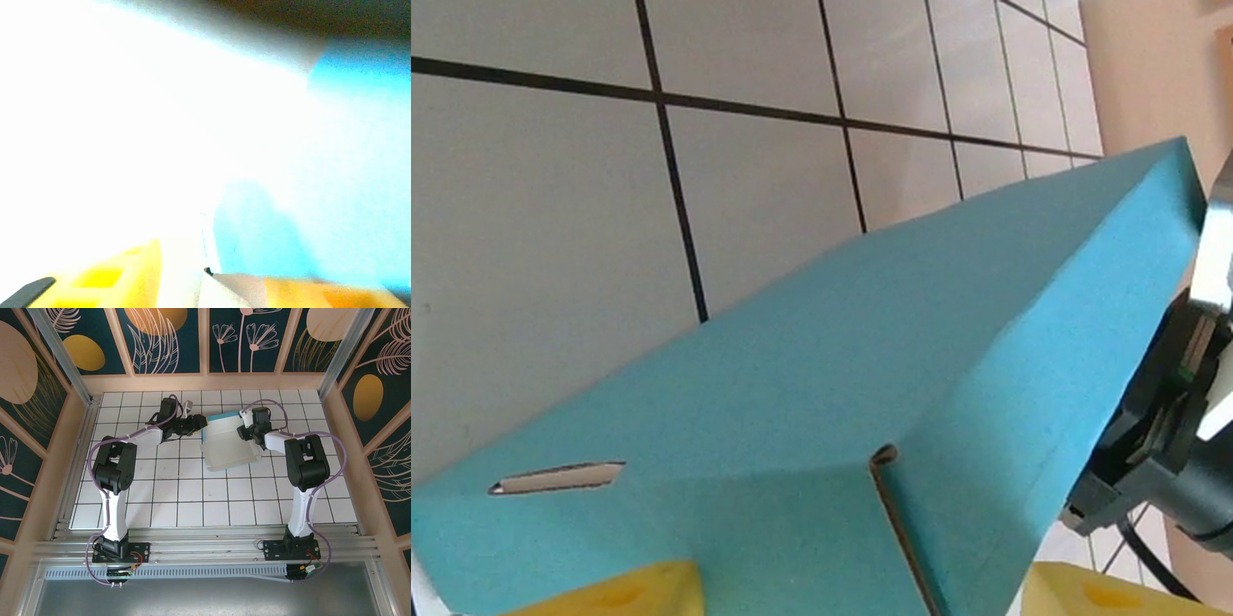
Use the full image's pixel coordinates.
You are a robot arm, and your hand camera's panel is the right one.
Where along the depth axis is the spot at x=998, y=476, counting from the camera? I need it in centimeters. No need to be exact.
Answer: Roughly 10 cm.
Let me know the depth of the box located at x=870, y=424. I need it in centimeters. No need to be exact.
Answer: Approximately 9 cm.
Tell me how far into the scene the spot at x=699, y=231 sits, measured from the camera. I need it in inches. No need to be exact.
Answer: About 9 in.
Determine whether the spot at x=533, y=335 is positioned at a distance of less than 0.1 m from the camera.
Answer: No
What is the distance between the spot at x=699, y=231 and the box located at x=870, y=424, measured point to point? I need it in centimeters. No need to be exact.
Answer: About 15 cm apart.
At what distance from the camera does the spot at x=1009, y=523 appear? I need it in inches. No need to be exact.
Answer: Maybe 4 in.
